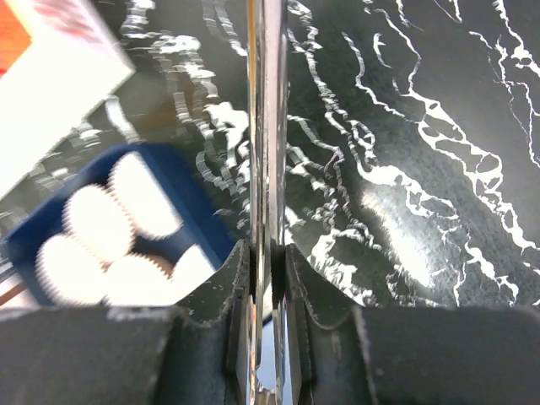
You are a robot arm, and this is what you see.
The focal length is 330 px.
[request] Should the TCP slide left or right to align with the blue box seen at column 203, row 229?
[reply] left
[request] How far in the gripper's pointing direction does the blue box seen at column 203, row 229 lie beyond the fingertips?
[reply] 3.1 inches
